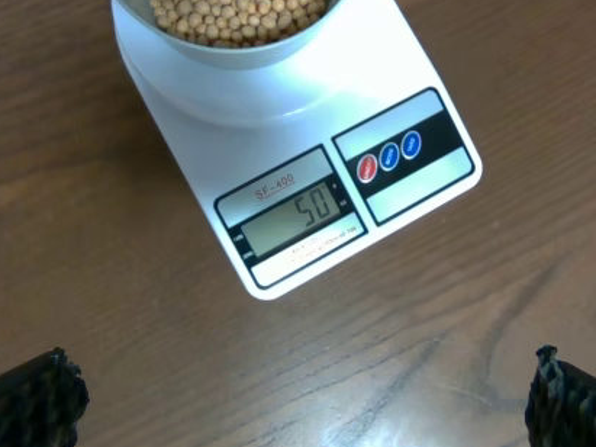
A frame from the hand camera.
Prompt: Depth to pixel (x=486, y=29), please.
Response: 293 millimetres.

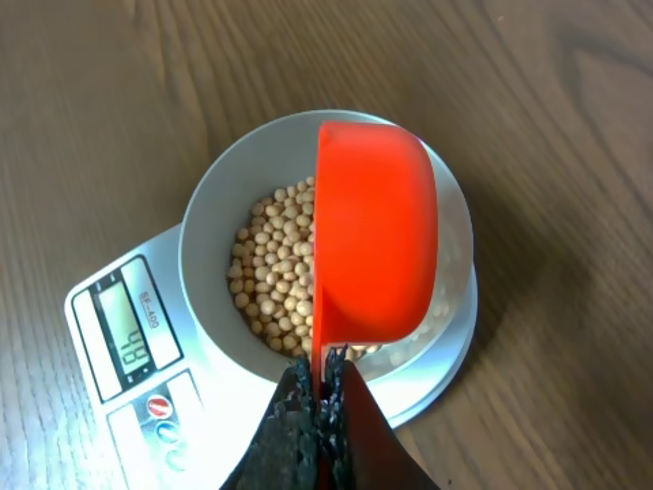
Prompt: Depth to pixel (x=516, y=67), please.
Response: 287 millimetres.

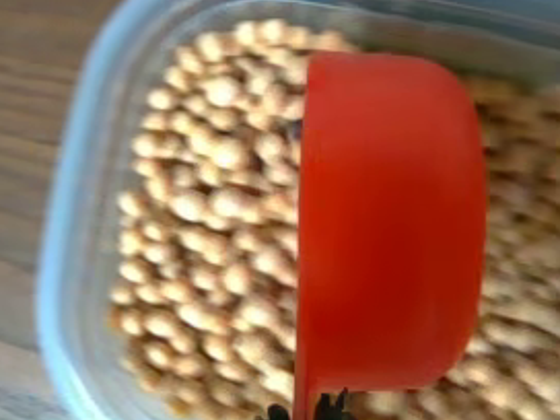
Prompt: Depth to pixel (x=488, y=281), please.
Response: 158 millimetres.

